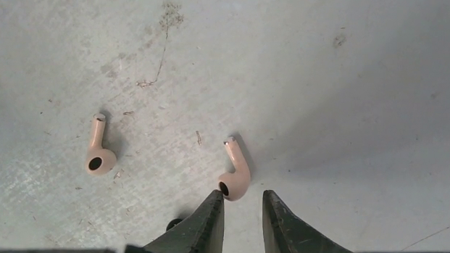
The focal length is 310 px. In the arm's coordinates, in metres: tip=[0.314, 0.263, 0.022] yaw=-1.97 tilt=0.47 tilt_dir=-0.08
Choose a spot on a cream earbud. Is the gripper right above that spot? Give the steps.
Cream earbud: pixel (232, 185)
Spot straight below the gripper: (244, 186)
Error right in the image ≈ -0.005 m
Error up in the image ≈ 0.001 m
Image right, in the arm's axes = (cos(yaw), sin(yaw)) = (cos(-1.97), sin(-1.97)) = (-0.389, -0.921)
Image up, in the arm's axes = (-sin(yaw), cos(yaw)) = (0.921, -0.389)
Move = error right × image right + error up × image up = -0.005 × (-0.389, -0.921) + 0.001 × (0.921, -0.389) = (0.003, 0.004) m
Target = tip + move = (0.314, 0.263) + (0.003, 0.004) = (0.317, 0.267) m
Length of the move = √(0.003² + 0.004²) = 0.005 m
Lined up (within 0.02 m)? 0.005 < 0.02, so yes
